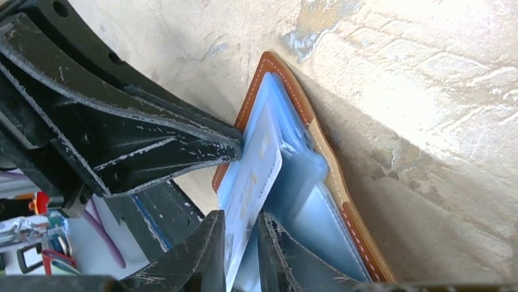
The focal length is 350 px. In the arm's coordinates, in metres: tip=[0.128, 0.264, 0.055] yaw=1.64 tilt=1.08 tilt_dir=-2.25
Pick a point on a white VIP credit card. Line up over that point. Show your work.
White VIP credit card: at (254, 174)
Where the gripper would land: (247, 215)
Offset right in the picture ≈ -0.006 m (as if seen from straight overhead; perspective puts the point's pixel right of the landing spot)
Offset up in the picture ≈ 0.015 m
Picture right, in the arm's axes = (cos(yaw), sin(yaw)) = (cos(1.64), sin(1.64)) = (-0.069, 0.998)
Picture up, in the arm's axes = (-sin(yaw), cos(yaw)) = (-0.998, -0.069)
Move = offset right × picture right + offset up × picture up = -0.006 × (-0.069, 0.998) + 0.015 × (-0.998, -0.069) = (-0.015, -0.007) m
New position = tip + move = (0.128, 0.264) + (-0.015, -0.007) = (0.113, 0.257) m
Distance to move = √((-0.015)² + (-0.007)²) = 0.017 m
Lined up before moving (within 0.02 m)? 0.017 < 0.02, so yes
